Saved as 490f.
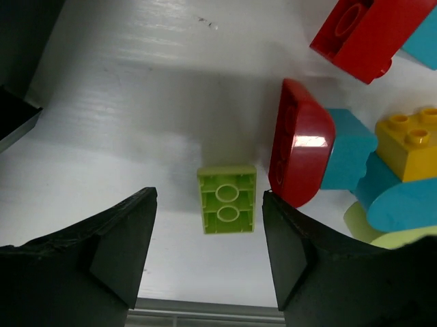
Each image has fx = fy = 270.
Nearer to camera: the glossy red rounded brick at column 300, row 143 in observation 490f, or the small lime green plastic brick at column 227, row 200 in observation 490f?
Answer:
Should be the glossy red rounded brick.
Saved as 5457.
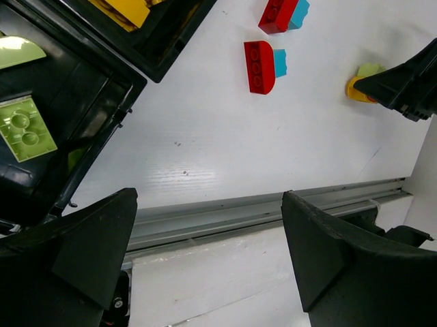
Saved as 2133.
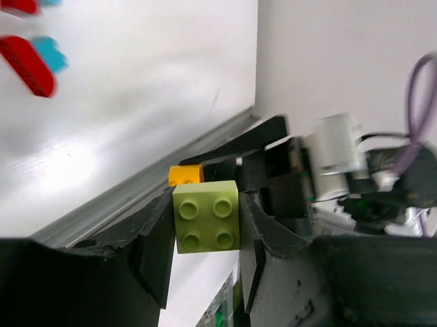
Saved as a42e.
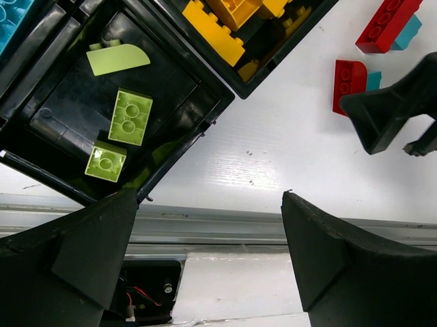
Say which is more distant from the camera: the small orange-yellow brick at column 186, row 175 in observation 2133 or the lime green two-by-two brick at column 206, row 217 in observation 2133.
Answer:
The small orange-yellow brick, I'd say.
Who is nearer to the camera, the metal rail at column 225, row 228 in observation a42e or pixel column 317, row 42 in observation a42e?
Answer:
Pixel column 317, row 42 in observation a42e is the nearer one.
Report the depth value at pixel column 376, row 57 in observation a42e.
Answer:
327mm.
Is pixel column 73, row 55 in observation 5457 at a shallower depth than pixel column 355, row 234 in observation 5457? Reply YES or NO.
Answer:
NO
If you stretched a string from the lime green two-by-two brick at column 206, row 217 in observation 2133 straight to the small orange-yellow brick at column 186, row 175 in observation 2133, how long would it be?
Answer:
Just about 145mm.
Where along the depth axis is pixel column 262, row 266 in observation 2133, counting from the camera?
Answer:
Around 64mm.
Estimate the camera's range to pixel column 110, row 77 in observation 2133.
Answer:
The camera is 369mm from pixel column 110, row 77 in observation 2133.
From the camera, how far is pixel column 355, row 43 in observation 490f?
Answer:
The camera is 99mm from pixel column 355, row 43 in observation 490f.
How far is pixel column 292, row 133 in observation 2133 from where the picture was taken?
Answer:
It's 847mm away.
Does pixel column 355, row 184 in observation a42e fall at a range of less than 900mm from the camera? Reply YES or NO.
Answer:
YES
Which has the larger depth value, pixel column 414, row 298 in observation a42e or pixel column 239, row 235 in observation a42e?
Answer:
Pixel column 239, row 235 in observation a42e, it's more distant.
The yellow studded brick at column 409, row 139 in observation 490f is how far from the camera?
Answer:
It's 129mm away.
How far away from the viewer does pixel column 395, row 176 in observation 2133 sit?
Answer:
The camera is 226mm from pixel column 395, row 176 in observation 2133.
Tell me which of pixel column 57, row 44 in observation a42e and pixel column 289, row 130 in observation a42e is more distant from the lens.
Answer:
Pixel column 289, row 130 in observation a42e is the farther one.
